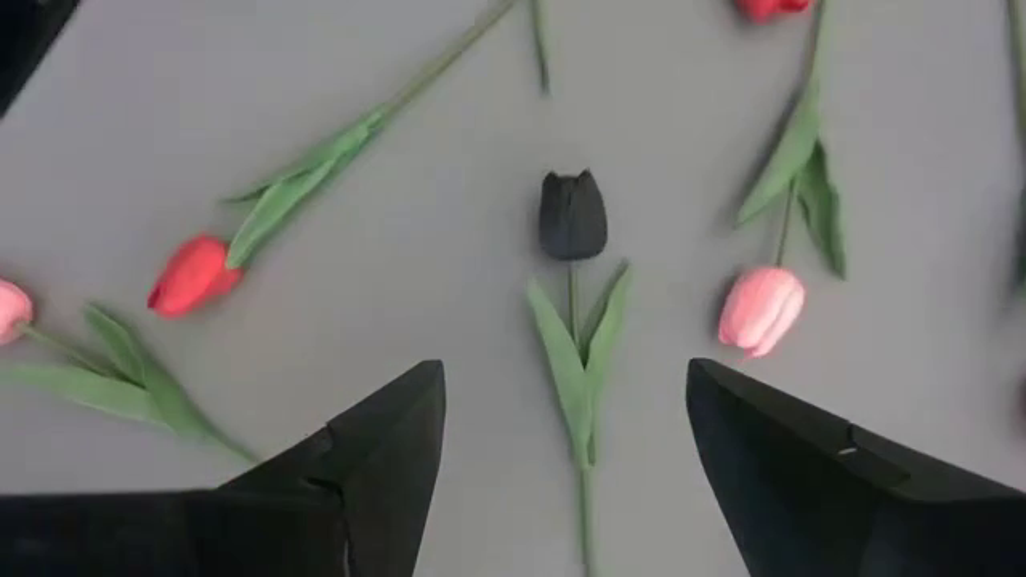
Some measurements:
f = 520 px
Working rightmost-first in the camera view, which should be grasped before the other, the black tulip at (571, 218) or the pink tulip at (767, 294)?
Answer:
The pink tulip
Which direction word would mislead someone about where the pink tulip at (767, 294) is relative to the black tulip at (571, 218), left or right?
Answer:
Left
